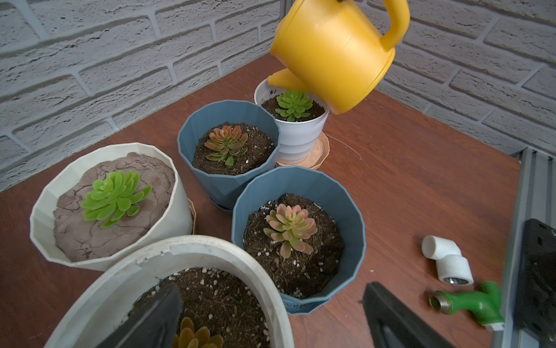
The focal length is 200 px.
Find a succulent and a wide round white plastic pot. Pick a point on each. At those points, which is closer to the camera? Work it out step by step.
Succulent: at (111, 198), depth ≈ 20.7 cm
Wide round white plastic pot: at (99, 311), depth ≈ 15.2 cm
Comparison: 15.2 < 20.7
Answer: wide round white plastic pot
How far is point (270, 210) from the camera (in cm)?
26.5
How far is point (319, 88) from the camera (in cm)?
23.3
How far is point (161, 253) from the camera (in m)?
0.165
